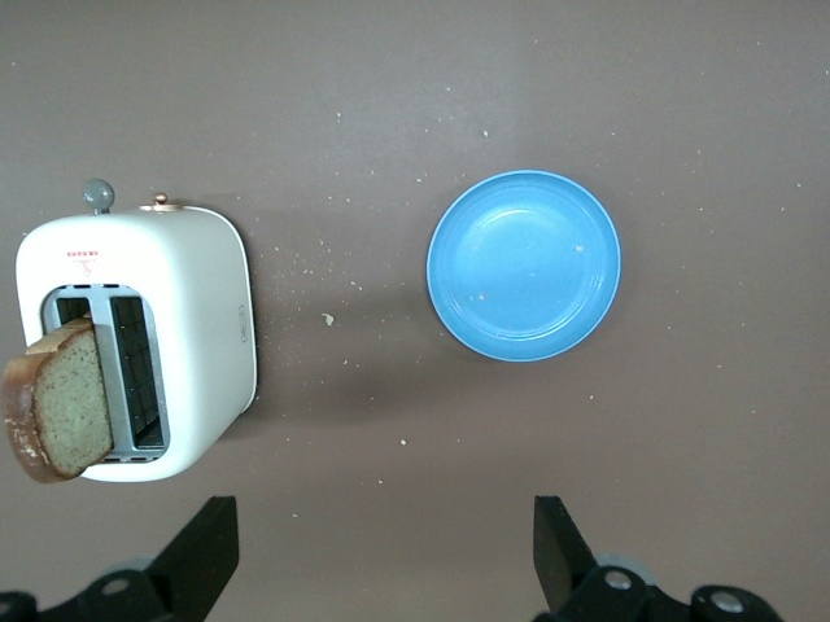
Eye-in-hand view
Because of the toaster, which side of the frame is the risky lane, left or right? Left.
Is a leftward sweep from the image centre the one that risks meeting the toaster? Yes.
